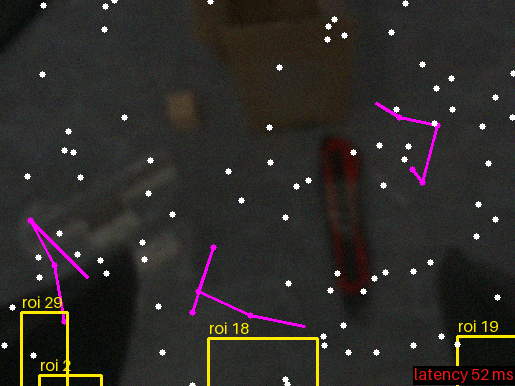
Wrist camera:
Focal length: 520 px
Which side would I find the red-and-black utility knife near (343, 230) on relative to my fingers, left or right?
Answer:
Right.
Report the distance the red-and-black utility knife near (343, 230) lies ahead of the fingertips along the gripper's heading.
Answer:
17.8 centimetres.
